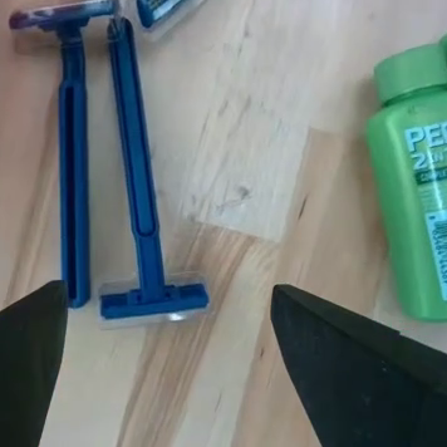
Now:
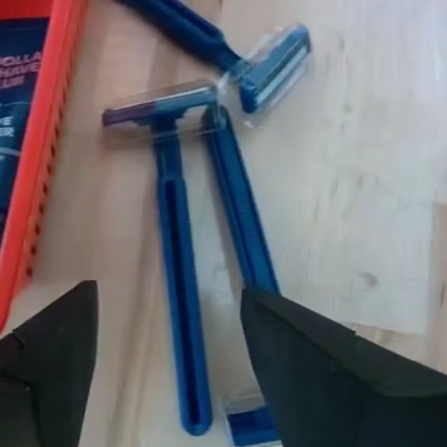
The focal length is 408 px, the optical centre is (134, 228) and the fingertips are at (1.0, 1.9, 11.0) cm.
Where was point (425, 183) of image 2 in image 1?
[304, 110]
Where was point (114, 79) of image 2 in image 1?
out of view
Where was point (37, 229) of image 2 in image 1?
out of view
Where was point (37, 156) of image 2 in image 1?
out of view
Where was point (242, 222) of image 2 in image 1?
[129, 130]
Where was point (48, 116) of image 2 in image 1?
out of view
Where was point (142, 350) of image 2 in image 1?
[38, 233]
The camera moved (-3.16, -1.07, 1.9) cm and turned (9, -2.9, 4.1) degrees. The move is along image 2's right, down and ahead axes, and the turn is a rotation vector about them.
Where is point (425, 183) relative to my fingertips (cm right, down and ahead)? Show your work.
Match in image 1: (304, 110)
Lens distortion: small
Without the rotation = (304, 110) rotated by (-9, 2.9, -4.1) degrees = (316, 163)
Disparity in x = 316 - 425 = -109 px
Pixels from centre = 316 - 134 = 182 px
Depth = (focal length * move right - pixels from centre * move ahead) / disparity = (408 * (-3.16) - 182 * 1.9) / (-109) = (-1289.28 - 345.8) / (-109) = -1635.08 / (-109) = 15.0 cm
Right of the camera = (x - centre x) * depth / focal length = (425 - 134) * 15.0 / 408 = 10.7 cm
Down from the camera = (y - centre y) * depth / focal length = (183 - 228) * 15.0 / 408 = -1.7 cm
Offset = (right, down, depth) - fingertips = (10.7, -1.7, 15.0) - (1.0, 1.9, 11.0) = (9.7, -3.6, 4.0) cm
Between the fingers? no
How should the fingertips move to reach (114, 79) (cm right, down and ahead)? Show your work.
Match in image 1: out of view, so can't triangulate
Estimated depth: about 15.9 cm
Right of the camera = (x - centre x) * depth / focal length = (114 - 134) * 15.9 / 408 = -0.8 cm
Down from the camera = (y - centre y) * depth / focal length = (79 - 228) * 15.9 / 408 = -5.8 cm
Offset = (right, down, depth) - fingertips = (-0.8, -5.8, 15.9) - (1.0, 1.9, 11.0) = (-1.8, -7.7, 4.9) cm
Between the fingers? no
